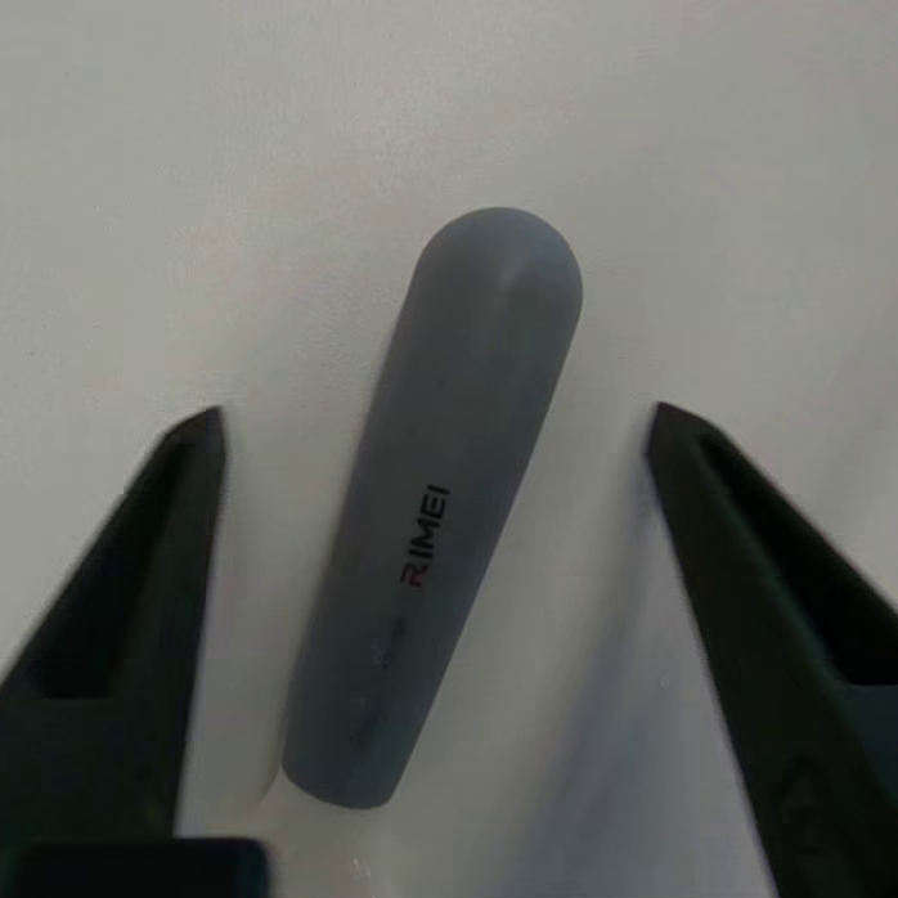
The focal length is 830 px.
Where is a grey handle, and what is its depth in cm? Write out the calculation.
Location: (493, 300)
Edge pixels: (325, 799), (524, 212)
Apparent size = sqrt((524 - 325)^2 + (799 - 212)^2) = 620 px
Physical size: about 8.3 cm
Distance from the camera = focal length * physical size / apparent size = 830 * 8.3 / 620 = 11.1 cm
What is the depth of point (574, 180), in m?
0.127
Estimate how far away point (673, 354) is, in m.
0.130
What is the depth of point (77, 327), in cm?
12.6
